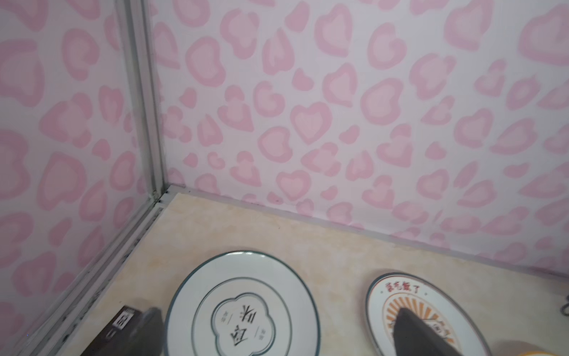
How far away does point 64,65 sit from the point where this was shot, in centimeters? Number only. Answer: 29.0
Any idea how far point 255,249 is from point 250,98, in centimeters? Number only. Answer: 25.1
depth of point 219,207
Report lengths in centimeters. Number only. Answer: 48.9
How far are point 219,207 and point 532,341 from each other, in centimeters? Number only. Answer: 57.1
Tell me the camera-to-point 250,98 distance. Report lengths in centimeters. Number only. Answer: 42.9
